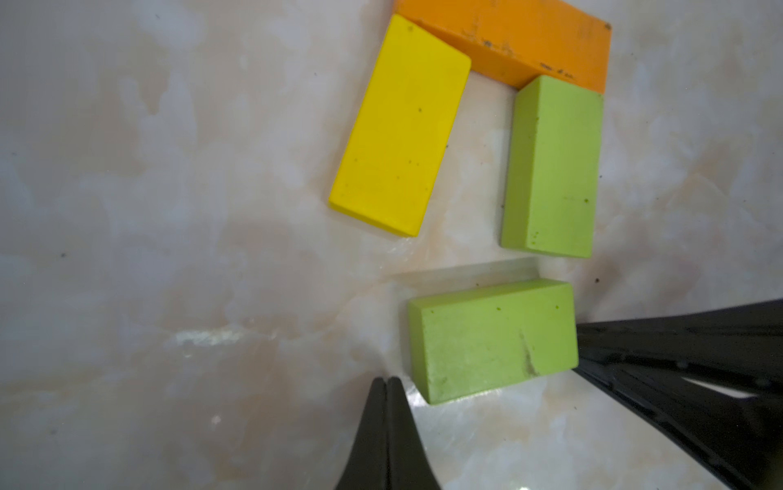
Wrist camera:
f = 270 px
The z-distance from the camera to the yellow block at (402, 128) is 9 cm.
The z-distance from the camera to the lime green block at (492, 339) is 9 cm.
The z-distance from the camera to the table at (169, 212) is 8 cm.
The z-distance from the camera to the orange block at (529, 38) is 10 cm.
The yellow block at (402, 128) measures 3 cm across.
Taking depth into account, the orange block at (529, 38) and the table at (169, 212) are 13 cm apart.
